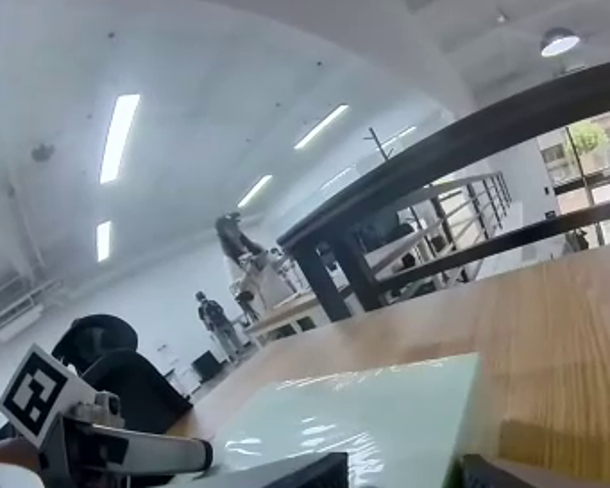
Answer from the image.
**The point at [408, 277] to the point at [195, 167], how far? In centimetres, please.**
558.0 cm

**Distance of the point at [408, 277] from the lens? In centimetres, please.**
61.5 cm

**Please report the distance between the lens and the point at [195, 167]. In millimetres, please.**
5450 mm

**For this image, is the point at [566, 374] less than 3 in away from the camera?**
no

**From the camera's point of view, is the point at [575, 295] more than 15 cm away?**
yes

